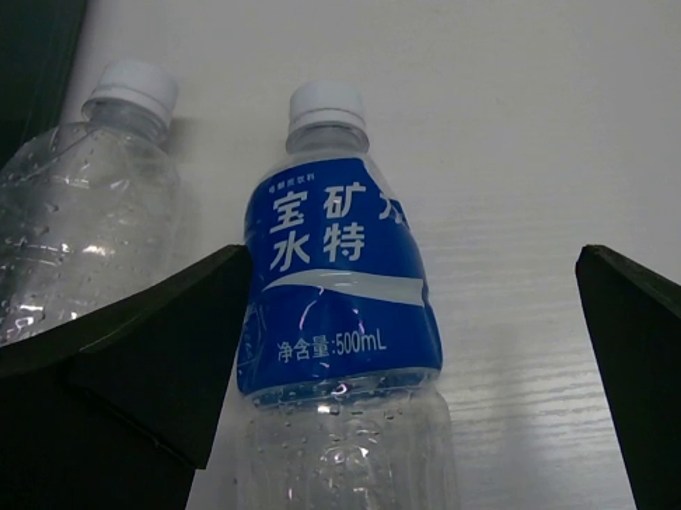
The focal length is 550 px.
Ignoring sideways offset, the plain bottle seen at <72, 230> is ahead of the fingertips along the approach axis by 2.5 cm.
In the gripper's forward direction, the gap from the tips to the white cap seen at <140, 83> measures 8.8 cm.
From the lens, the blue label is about 15.8 cm away.
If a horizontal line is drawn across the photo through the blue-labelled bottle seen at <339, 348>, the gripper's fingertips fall above it.
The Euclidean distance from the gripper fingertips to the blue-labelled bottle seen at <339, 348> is 3.3 cm.
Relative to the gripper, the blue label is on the left.
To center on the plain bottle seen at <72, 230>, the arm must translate left.
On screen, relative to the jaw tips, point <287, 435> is lower.
